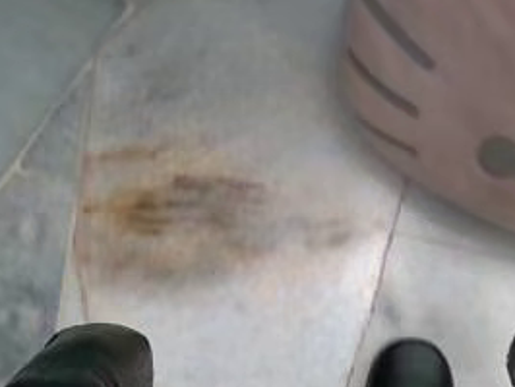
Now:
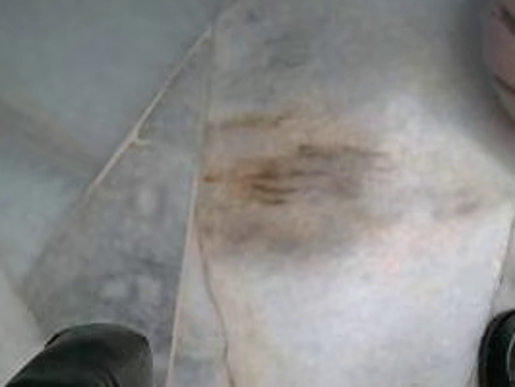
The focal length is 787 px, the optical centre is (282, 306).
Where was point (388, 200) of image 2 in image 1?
[261, 230]
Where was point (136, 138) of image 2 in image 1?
[19, 168]
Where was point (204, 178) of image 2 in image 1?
[82, 209]
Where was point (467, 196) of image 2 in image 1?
[339, 227]
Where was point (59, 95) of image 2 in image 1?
out of view
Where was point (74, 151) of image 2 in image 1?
out of view
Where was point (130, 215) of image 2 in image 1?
[12, 244]
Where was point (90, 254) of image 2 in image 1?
out of view
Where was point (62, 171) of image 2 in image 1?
out of view
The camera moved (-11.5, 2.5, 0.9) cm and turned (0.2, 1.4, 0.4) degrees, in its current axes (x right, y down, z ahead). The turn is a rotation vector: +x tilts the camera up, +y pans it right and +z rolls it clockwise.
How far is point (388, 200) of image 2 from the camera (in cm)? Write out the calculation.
Same point in image 1: (261, 230)
Lens distortion: small
With the camera's turn undone = (261, 230) rotated by (-0.2, -1.4, -0.4) degrees = (241, 233)
Disparity in x = 241 - 388 = -147 px
Pixels from centre = 241 - 282 = -41 px
Depth = (focal length × move right - pixels from centre × move ahead) / disparity = (787 × (-11.5) - (-41) × 0.9) / (-147) = (-9050.5 - (-36.9)) / (-147) = -9013.6 / (-147) = 61.3 cm
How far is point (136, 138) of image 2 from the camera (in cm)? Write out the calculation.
Same point in image 1: (19, 168)
Lens distortion: small
With the camera's turn undone = (19, 168) rotated by (-0.2, -1.4, -0.4) degrees = (-3, 172)
Disparity in x = -3 - 136 = -139 px
Pixels from centre = -3 - 282 = -285 px
Depth = (focal length × move right - pixels from centre × move ahead) / disparity = (787 × (-11.5) - (-285) × 0.9) / (-139) = (-9050.5 - (-256.5)) / (-139) = -8794 / (-139) = 63.3 cm
